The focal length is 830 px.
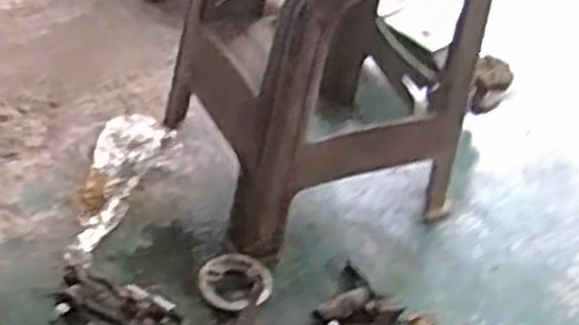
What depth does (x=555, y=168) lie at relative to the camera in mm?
1897

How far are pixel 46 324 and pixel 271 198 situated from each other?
0.431 meters

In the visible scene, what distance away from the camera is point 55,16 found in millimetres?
2103

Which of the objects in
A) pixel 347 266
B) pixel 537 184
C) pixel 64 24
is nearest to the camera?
pixel 347 266

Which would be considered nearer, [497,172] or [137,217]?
[137,217]

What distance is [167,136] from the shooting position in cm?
170.6

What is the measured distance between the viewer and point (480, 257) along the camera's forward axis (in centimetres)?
164.3

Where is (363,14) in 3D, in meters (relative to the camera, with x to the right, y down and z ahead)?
(0.161, -0.325, 1.835)

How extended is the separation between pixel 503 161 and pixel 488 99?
0.498ft

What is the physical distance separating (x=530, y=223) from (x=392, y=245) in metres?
0.329

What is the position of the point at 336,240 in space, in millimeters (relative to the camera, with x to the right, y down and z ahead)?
(90, 150, 1618)

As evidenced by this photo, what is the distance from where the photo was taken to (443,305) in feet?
4.955

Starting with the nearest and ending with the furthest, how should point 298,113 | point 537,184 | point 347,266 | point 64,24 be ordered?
1. point 298,113
2. point 347,266
3. point 537,184
4. point 64,24

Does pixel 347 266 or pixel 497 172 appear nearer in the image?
pixel 347 266

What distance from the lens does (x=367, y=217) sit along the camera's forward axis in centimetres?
167.8

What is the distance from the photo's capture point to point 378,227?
1.656m

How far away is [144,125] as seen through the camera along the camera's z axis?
68.72 inches

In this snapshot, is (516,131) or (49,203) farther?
(516,131)

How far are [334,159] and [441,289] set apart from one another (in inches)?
12.56

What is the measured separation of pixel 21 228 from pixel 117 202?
187 mm

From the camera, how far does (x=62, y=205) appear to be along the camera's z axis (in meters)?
1.578

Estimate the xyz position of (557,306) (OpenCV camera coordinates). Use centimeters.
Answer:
(49.4, 26.7, 156.2)

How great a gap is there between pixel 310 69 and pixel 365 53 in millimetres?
566
